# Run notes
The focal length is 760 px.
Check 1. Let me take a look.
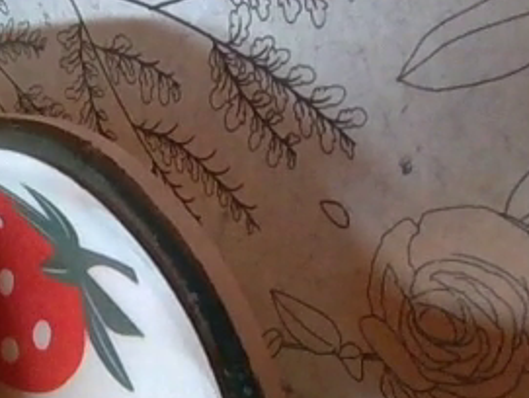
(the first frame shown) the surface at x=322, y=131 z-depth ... 9 centimeters
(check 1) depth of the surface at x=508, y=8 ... 8 centimeters
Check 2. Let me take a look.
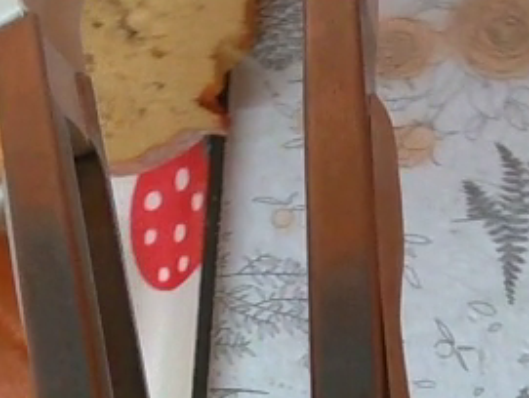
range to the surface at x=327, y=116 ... 9 centimeters
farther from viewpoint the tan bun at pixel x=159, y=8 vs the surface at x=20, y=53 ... the tan bun at pixel x=159, y=8
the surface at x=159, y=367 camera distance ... 30 centimeters
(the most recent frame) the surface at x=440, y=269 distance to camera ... 29 centimeters
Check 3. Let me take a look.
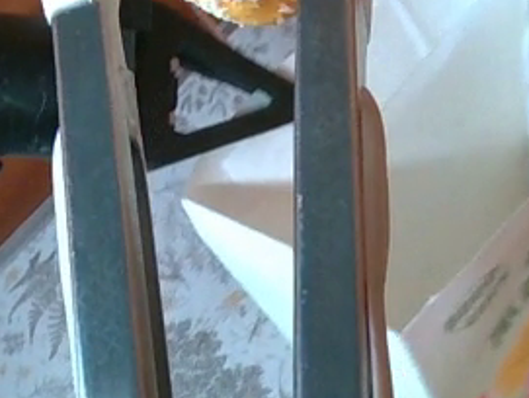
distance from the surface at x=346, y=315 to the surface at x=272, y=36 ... 69 centimeters
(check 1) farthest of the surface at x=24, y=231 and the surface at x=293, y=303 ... the surface at x=24, y=231
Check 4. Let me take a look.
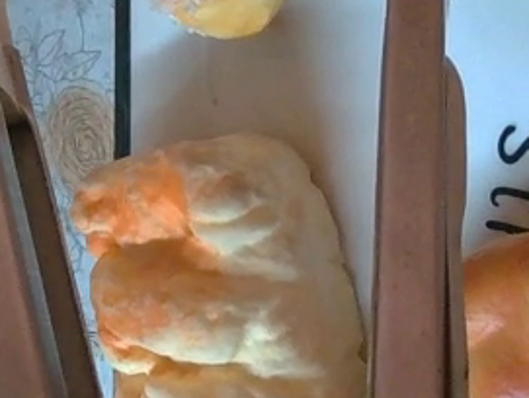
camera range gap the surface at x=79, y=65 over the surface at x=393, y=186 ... 15 centimeters
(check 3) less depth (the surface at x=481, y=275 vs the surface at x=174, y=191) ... the surface at x=481, y=275
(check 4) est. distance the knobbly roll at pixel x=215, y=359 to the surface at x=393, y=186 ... 9 centimeters
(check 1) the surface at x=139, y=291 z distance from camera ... 11 centimeters
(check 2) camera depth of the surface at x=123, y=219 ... 31 centimeters
